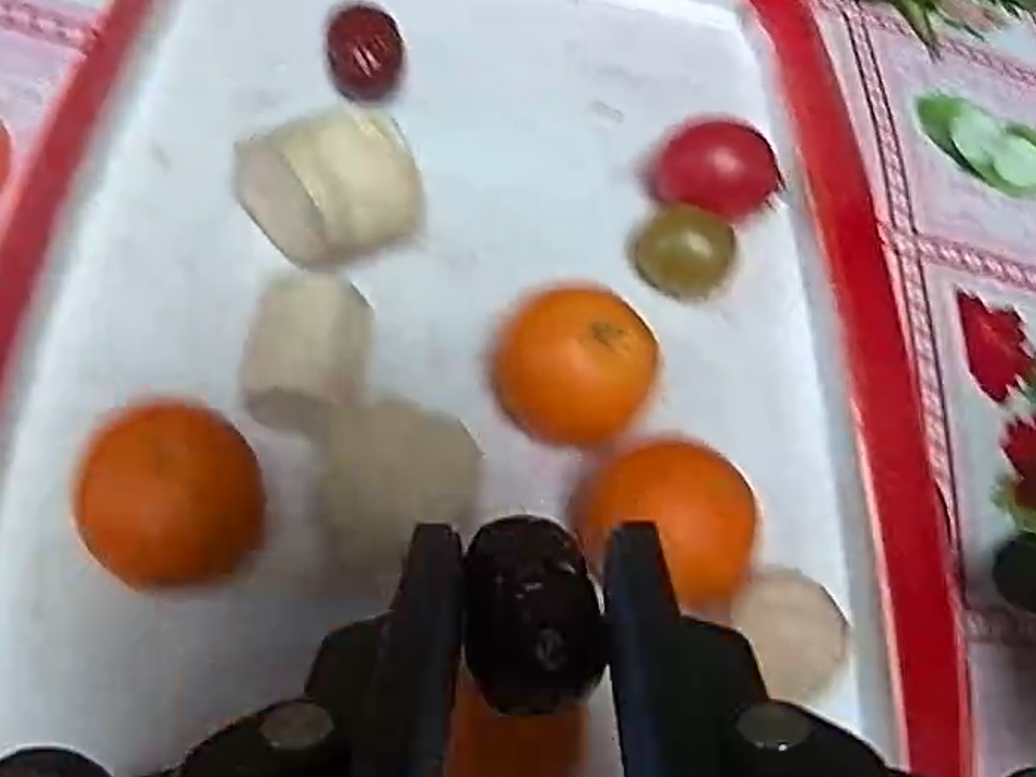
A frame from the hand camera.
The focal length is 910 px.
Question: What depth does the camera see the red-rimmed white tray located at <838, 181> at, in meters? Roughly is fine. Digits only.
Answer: 0.24

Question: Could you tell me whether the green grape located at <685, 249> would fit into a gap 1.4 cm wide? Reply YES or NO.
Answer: NO

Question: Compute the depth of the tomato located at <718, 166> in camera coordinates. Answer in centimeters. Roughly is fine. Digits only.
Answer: 23

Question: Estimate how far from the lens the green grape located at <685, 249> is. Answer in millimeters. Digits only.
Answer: 221

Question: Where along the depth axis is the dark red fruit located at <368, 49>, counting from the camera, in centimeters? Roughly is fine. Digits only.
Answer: 23

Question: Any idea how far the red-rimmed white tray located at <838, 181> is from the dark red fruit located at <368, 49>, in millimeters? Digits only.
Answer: 134

